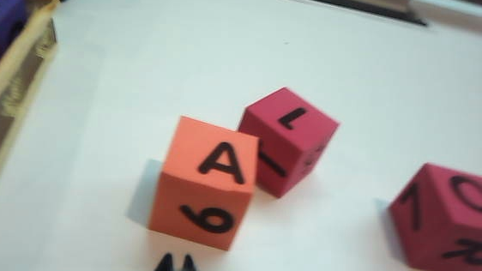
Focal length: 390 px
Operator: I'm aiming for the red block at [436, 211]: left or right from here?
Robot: Right.
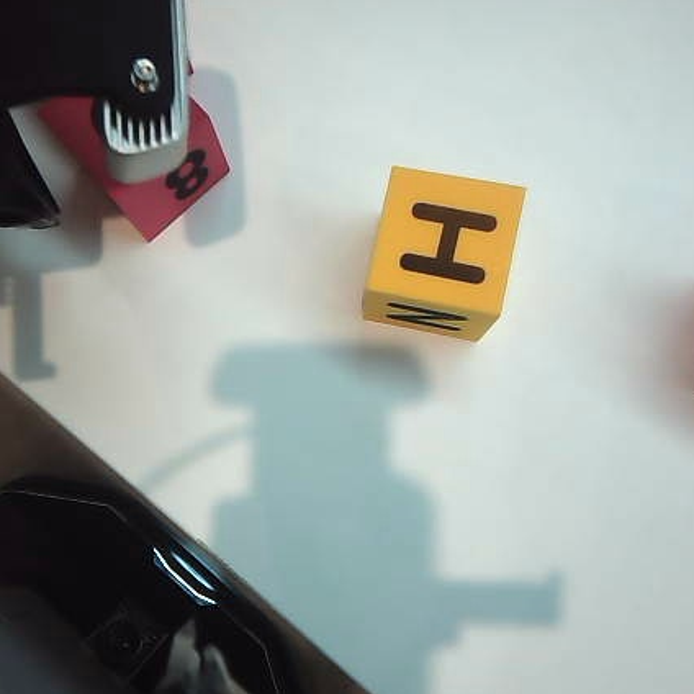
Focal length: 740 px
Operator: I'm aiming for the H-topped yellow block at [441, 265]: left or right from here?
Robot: Right.
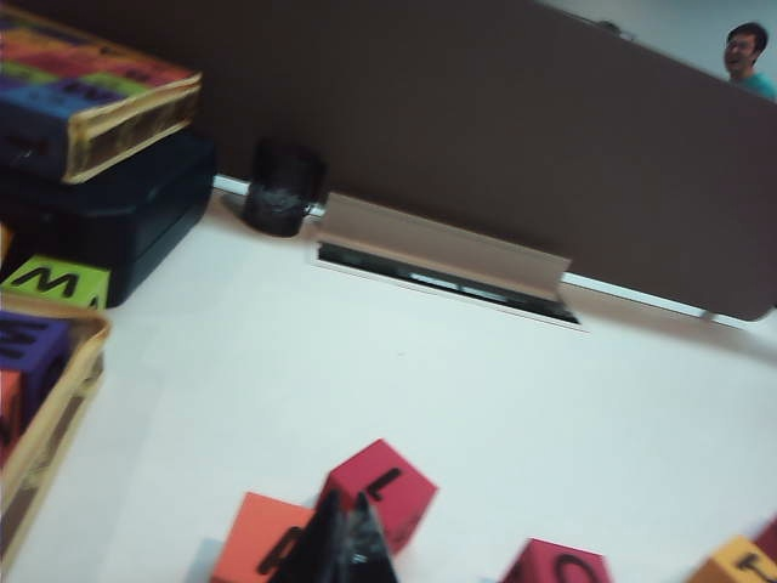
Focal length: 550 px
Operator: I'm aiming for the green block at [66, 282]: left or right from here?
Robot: Left.
